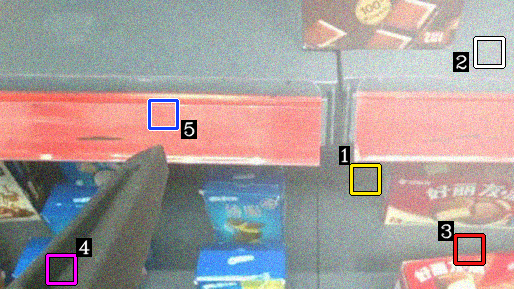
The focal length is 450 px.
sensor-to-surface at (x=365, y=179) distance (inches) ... 27.1
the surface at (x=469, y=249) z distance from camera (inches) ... 23.6
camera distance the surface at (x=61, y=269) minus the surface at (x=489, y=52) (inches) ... -6.9
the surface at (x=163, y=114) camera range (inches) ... 10.4
